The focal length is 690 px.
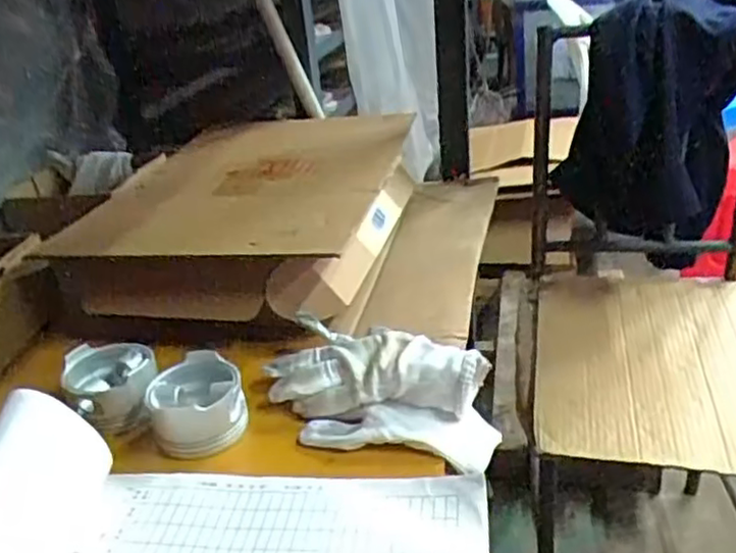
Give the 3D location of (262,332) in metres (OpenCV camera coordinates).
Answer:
(-0.107, 0.056, 0.698)

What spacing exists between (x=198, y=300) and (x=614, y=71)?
2.353 ft

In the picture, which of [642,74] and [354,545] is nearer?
[354,545]

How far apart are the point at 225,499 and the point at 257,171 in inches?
18.53

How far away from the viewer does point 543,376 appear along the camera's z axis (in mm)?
953

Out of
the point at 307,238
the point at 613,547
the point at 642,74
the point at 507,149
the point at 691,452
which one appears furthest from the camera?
the point at 507,149

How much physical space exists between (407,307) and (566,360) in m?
0.349

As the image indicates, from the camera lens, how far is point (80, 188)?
1010 mm

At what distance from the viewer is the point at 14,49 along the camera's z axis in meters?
0.828

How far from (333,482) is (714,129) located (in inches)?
38.87

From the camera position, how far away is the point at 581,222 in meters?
1.223

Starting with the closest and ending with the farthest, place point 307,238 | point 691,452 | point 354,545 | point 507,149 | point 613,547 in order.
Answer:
point 354,545 < point 307,238 < point 691,452 < point 613,547 < point 507,149

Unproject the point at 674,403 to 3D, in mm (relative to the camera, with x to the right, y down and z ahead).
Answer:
(396, 164, 893)

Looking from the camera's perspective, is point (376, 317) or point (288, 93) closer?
point (376, 317)

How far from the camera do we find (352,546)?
0.450 m

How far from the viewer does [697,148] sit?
3.795ft

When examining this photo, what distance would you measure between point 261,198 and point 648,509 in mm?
1005

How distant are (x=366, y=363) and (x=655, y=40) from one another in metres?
0.754

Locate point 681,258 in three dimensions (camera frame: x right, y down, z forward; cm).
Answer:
(53.3, -3.0, 117.6)

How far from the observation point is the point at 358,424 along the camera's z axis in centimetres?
56.6

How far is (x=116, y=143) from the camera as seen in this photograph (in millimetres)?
1062

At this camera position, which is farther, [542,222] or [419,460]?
[542,222]

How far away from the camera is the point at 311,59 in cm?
113.9
